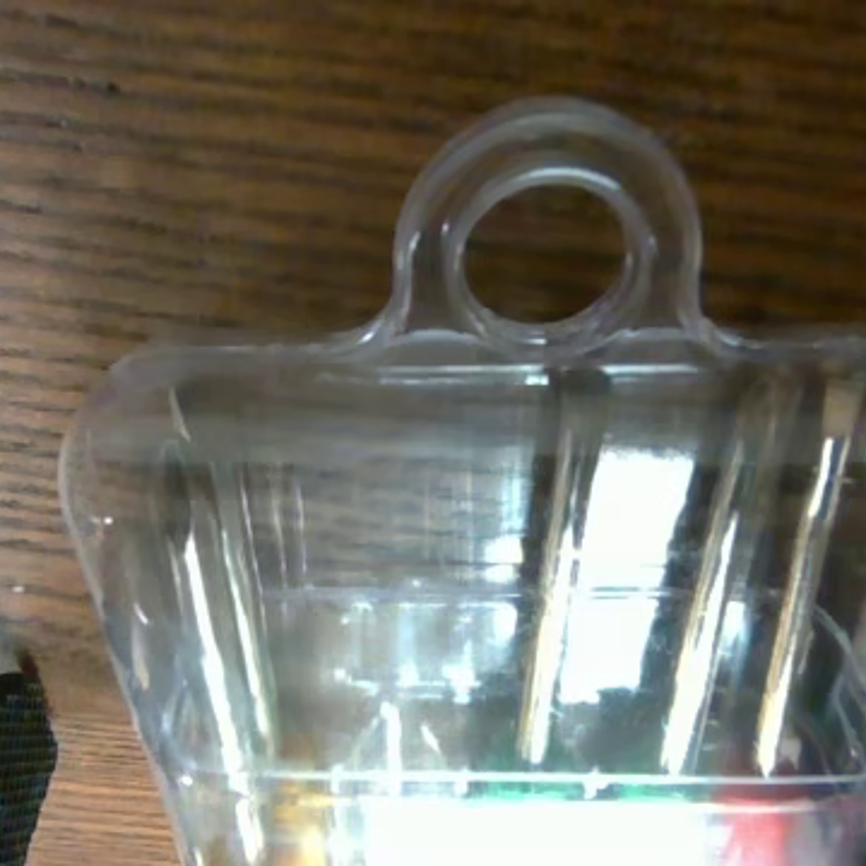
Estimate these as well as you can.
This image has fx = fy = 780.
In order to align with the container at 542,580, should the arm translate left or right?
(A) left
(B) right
B

